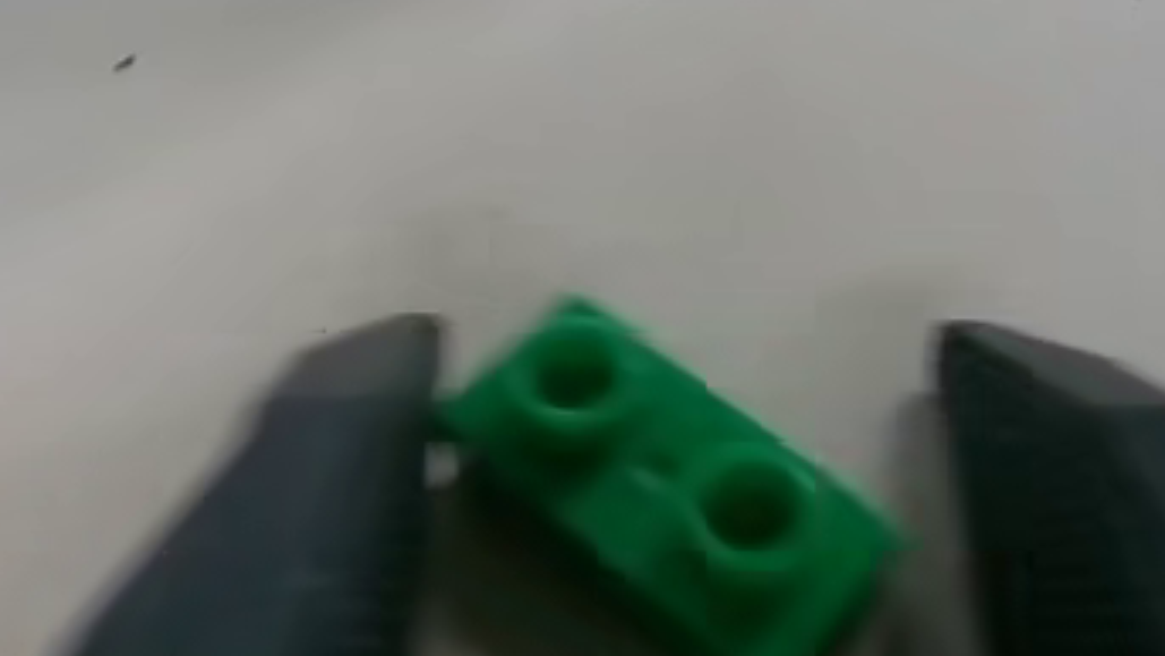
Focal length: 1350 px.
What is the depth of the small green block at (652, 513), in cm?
10.0
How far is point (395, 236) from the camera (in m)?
0.13
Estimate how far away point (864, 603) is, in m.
0.10
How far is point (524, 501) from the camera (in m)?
0.10
